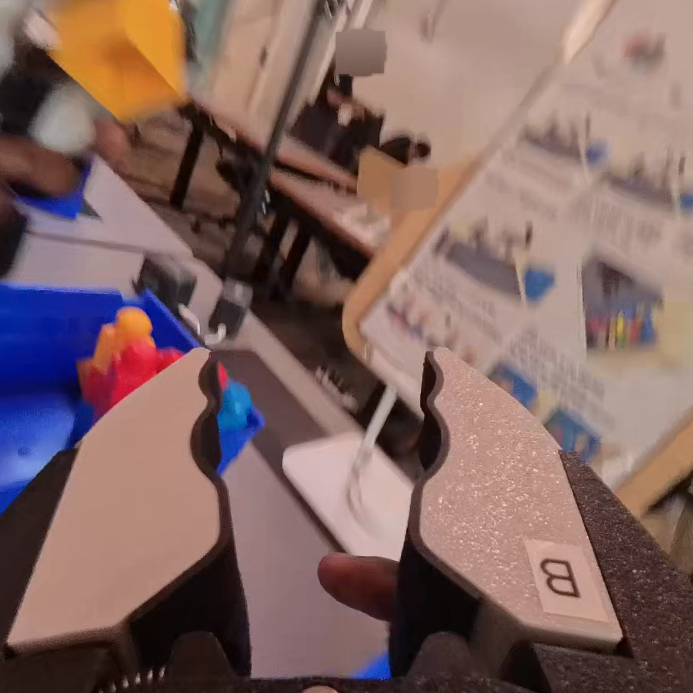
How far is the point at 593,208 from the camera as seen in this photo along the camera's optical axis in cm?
44.4

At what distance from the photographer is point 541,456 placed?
9.1 centimetres

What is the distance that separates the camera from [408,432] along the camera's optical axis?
89.74 inches

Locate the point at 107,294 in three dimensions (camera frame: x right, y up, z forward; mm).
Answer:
(-238, 48, 477)

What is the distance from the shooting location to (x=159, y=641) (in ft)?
0.202

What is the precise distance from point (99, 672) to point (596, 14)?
5.538 meters

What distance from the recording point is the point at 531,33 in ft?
15.305

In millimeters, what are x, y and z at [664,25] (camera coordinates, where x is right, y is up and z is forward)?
(275, 274, 458)

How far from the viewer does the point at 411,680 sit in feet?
0.166

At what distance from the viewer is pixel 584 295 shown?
1.412 feet

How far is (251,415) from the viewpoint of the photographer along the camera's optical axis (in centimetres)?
42.9

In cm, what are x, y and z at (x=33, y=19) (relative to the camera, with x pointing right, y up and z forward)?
(-11.2, 11.5, 17.9)

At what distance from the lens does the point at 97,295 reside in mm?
469
